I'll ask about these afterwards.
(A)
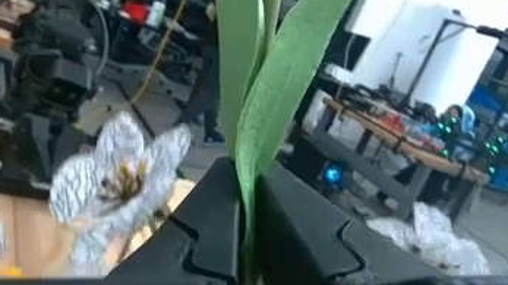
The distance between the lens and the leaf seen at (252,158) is 10.1 centimetres.
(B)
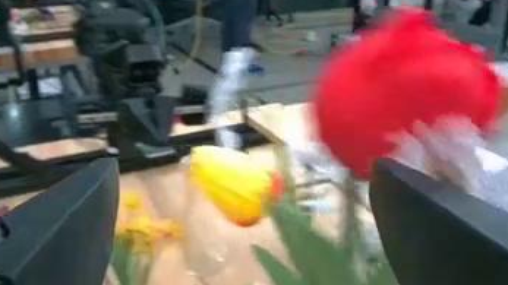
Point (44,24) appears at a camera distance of 185.4 centimetres.
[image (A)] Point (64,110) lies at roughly 53.7 centimetres from the camera.
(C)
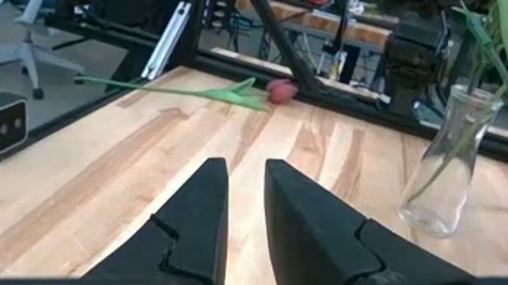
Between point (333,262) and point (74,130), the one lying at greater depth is point (74,130).
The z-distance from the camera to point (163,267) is 6.0 centimetres.
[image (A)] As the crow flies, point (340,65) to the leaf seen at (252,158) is 475.7 centimetres.
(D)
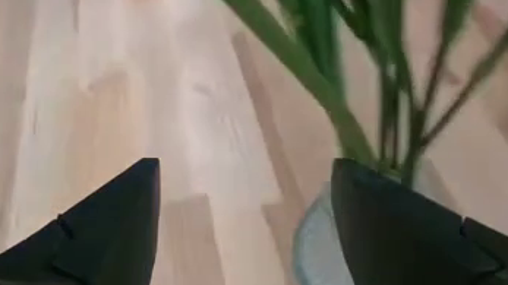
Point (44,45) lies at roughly 41.3 centimetres from the camera.
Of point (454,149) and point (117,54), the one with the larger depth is point (117,54).
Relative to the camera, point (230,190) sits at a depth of 29.7 centimetres.
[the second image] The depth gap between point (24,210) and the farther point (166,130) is 53.7 centimetres.
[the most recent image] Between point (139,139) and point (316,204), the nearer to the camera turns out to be point (316,204).
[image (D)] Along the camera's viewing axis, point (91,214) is 7.5 centimetres out.
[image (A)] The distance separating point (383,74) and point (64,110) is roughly 429.8 centimetres.
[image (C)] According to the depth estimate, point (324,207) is 8.3 centimetres from the camera.
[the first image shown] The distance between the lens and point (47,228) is 65.2 centimetres.
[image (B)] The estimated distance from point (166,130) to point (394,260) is 53.1 centimetres.
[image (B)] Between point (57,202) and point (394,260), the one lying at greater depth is point (394,260).
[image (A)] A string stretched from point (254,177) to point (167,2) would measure 464.6 centimetres.
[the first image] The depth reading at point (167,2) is 446.1 centimetres.
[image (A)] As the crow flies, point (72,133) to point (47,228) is 19.6 centimetres.
